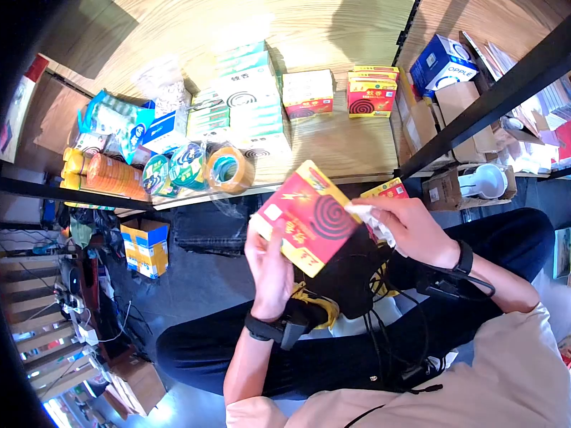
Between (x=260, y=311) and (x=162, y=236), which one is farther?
(x=162, y=236)

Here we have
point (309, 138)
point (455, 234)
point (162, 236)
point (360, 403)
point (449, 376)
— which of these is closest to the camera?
point (449, 376)

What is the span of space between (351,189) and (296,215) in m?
0.372

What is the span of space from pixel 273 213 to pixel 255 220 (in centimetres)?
3.0

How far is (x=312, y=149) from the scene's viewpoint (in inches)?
25.19

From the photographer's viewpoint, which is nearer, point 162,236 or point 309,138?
point 309,138

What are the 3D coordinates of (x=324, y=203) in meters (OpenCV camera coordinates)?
(0.060, -0.017, 0.339)

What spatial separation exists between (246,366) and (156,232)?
679 mm

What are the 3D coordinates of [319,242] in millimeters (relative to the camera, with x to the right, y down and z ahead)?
(53, 45, 340)

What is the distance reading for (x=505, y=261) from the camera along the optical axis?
22.2 centimetres

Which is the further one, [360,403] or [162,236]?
[162,236]

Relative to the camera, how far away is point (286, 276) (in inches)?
12.96

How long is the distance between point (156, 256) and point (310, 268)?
0.730m

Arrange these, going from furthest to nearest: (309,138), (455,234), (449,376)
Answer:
(309,138) → (455,234) → (449,376)

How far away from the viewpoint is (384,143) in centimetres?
59.4

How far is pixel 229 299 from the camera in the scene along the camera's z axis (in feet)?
2.638

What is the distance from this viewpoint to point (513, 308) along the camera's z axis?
177 millimetres

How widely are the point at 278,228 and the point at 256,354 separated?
211 mm

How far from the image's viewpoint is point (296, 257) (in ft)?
1.093

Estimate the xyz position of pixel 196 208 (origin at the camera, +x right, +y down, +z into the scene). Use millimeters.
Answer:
(-358, -23, 830)

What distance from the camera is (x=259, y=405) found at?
0.909ft

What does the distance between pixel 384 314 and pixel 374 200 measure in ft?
1.565

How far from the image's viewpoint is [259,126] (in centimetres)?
52.3
